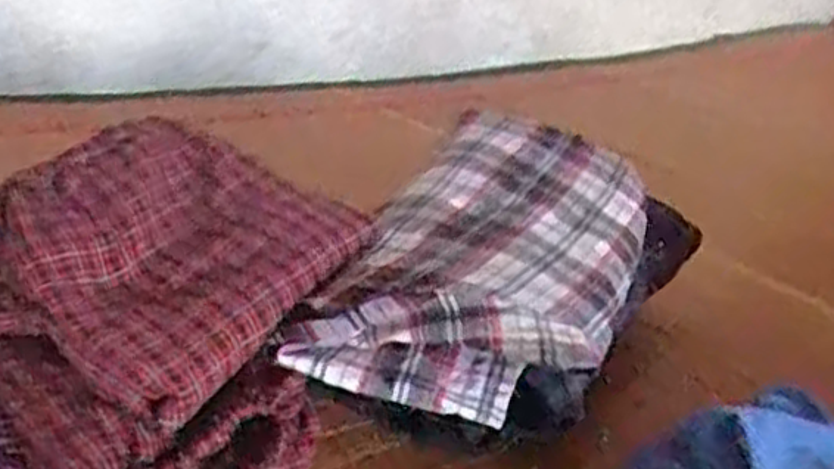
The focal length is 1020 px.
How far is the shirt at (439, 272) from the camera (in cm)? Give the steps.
Edge pixels: (309, 296), (583, 389)
Physical size ≈ 18.2 cm
Size in the image = √((583 − 309)² + (389 − 296)²) = 289 px
Distance from the camera = focal length × physical size / size in the image = 1020 × 18.2 / 289 = 64.2 cm
